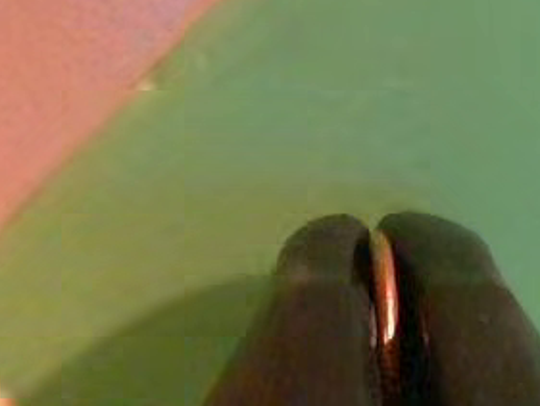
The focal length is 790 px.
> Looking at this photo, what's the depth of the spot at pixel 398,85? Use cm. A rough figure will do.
~10 centimetres
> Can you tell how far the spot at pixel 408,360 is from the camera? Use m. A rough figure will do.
~0.08 metres
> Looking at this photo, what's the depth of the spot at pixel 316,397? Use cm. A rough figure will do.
~6 centimetres
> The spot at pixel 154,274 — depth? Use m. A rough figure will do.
~0.13 metres
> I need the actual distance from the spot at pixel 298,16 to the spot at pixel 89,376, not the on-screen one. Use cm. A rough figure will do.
~7 centimetres
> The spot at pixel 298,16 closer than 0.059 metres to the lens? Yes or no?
No
